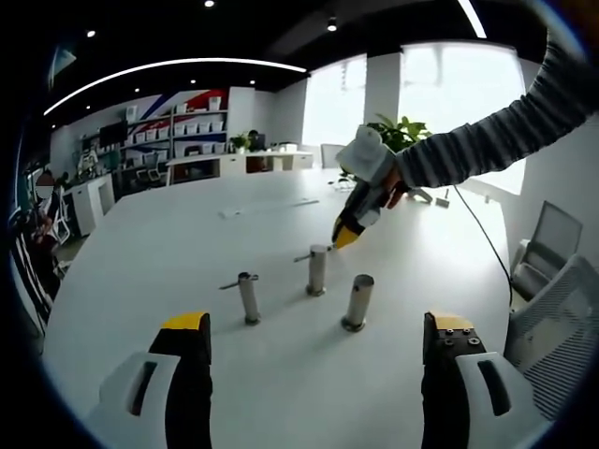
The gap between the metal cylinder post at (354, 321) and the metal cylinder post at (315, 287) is 1.9 inches.
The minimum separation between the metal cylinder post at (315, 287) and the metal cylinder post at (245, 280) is 2.7 inches.
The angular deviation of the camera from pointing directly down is 67°.
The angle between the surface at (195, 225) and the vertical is 90°.
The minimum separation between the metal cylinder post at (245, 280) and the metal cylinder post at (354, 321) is 3.5 inches.
